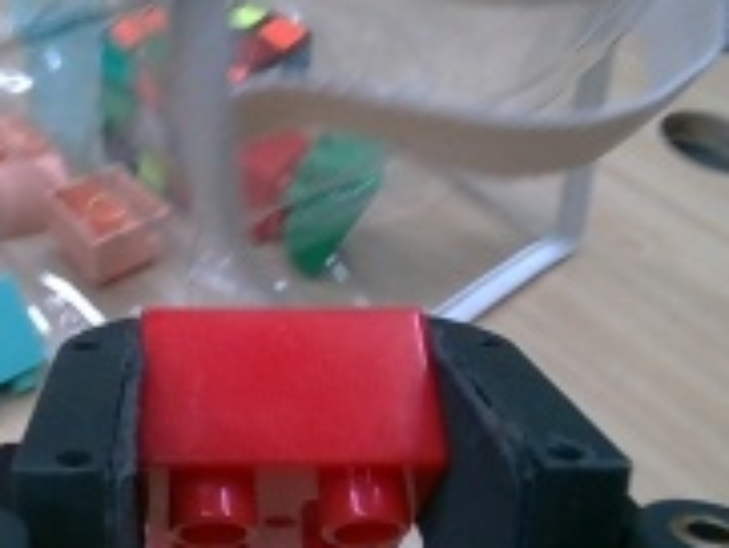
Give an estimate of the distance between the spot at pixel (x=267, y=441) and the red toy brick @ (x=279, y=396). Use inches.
0.2 inches
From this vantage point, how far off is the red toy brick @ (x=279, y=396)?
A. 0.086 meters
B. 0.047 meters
A.
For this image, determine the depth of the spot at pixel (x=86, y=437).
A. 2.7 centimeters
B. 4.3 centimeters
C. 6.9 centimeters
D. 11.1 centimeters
C.
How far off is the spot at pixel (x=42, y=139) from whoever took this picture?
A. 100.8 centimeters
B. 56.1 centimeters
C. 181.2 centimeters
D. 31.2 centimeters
D.
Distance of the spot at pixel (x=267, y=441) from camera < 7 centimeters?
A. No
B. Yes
A.
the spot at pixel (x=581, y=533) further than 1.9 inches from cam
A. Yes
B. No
A.
